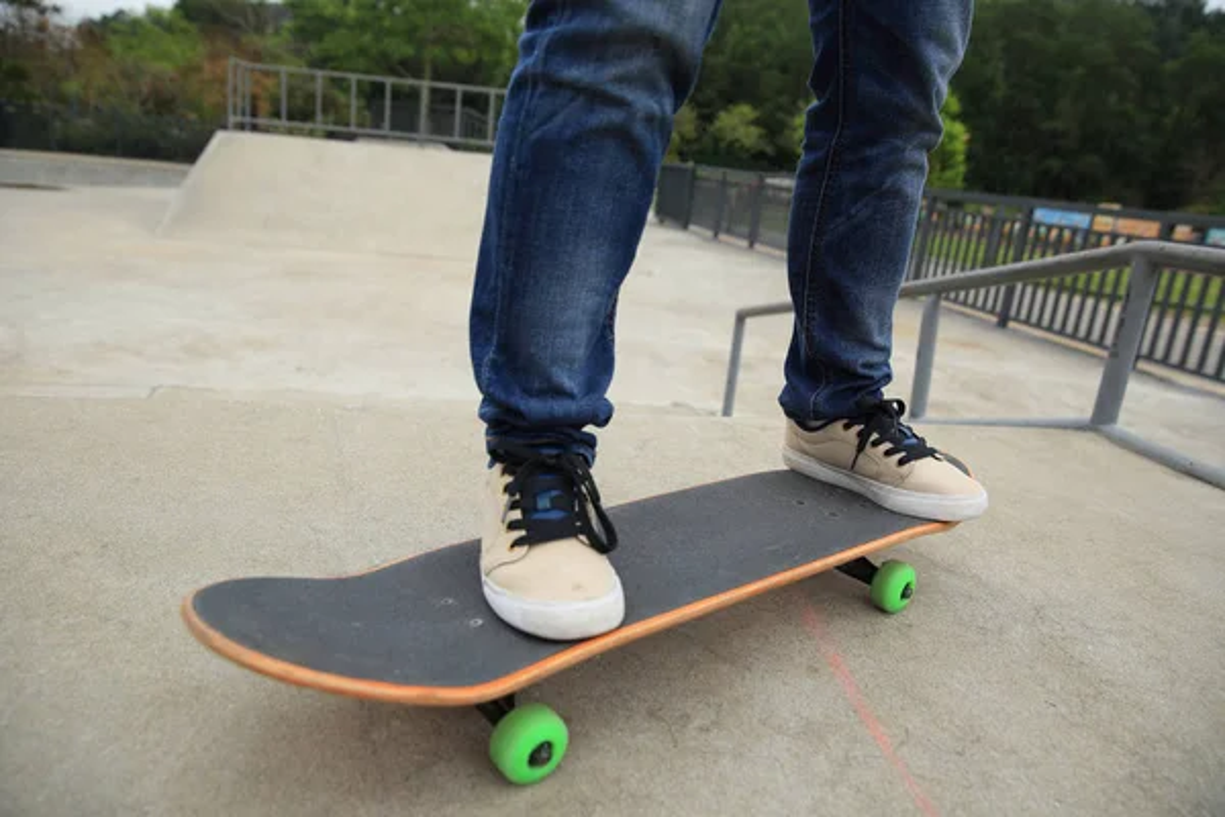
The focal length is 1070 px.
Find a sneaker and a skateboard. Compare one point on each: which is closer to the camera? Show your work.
Sneaker: pixel (885, 464), depth ≈ 113.8 cm
Skateboard: pixel (495, 660), depth ≈ 82.3 cm
Comparison: 82.3 < 113.8
Closer: skateboard
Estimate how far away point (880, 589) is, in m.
1.08
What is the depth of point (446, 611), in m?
0.88
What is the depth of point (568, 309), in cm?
88.9
